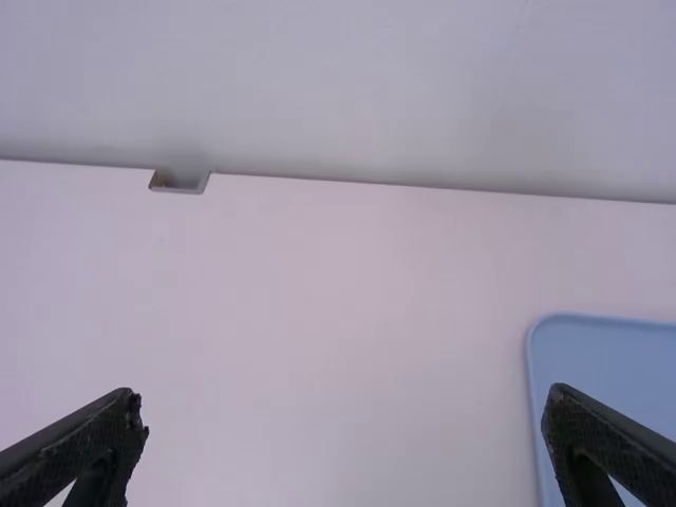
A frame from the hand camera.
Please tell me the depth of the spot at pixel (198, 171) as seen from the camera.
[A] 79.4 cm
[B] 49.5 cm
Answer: [B]
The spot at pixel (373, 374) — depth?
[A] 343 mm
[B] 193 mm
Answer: [A]
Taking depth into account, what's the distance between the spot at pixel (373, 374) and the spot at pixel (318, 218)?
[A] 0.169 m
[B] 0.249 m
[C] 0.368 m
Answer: [A]
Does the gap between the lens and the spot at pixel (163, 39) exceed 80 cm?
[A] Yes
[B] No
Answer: [B]
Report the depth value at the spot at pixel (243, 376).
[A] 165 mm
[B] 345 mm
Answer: [B]
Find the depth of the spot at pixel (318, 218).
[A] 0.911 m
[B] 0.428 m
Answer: [B]
